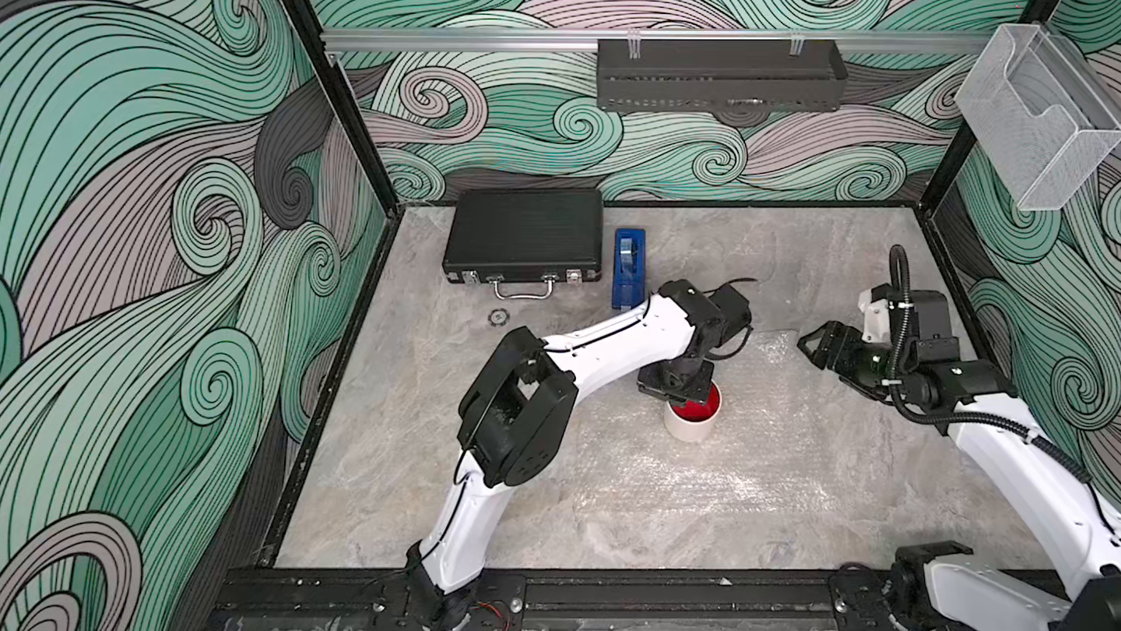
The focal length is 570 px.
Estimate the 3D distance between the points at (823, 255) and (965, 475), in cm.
45.6
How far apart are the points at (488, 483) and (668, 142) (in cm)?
79.8
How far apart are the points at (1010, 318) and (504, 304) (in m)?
0.928
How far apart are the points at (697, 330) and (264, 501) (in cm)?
72.7
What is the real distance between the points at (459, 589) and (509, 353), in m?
0.314
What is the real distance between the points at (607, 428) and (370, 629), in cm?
40.2
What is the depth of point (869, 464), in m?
0.875
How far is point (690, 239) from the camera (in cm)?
118.3
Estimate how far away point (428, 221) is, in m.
1.211
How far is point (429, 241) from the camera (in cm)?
117.7
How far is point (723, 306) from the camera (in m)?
0.739
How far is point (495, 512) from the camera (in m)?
0.583
